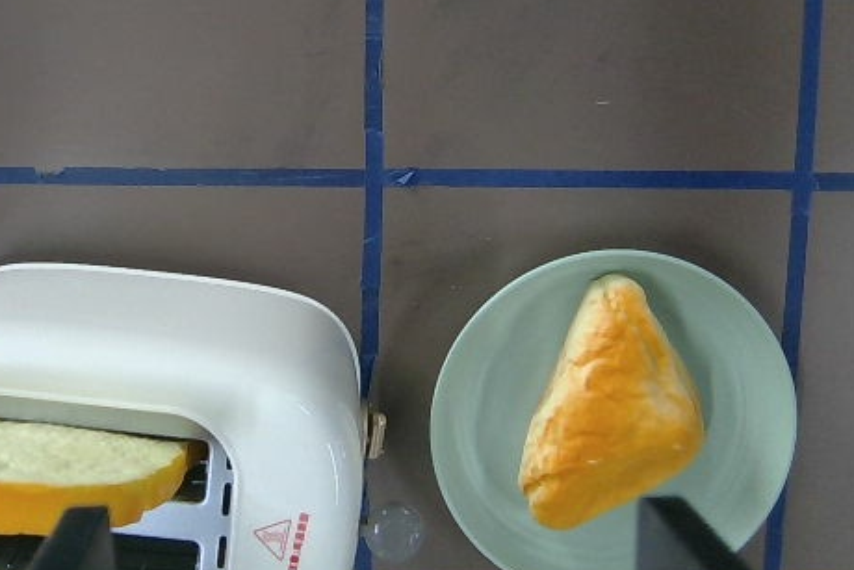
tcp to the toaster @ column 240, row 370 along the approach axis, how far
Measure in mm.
roughly 173 millimeters
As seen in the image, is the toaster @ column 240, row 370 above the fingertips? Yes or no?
yes
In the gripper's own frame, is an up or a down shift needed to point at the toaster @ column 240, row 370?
down
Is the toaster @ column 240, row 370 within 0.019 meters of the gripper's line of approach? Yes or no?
no
